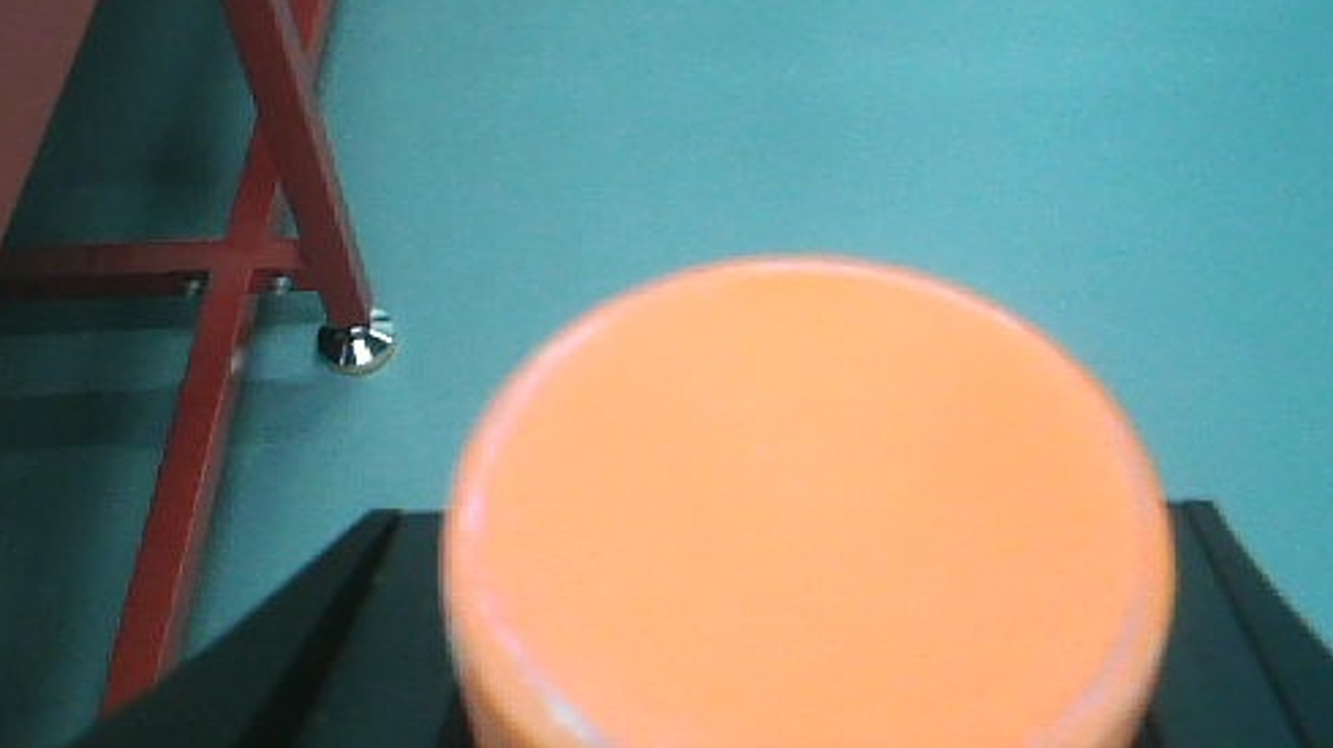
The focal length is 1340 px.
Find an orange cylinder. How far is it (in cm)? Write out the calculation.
Location: (806, 488)
Opposite edges: (444, 590), (1173, 590)
Apparent size = 1173 - 444 = 729 px
Physical size ≈ 4.8 cm
Depth = focal length * physical size / apparent size = 1340 * 4.8 / 729 = 8.8 cm
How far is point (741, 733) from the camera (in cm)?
8.0
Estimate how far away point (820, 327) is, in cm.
10.2
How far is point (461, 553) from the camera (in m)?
0.09
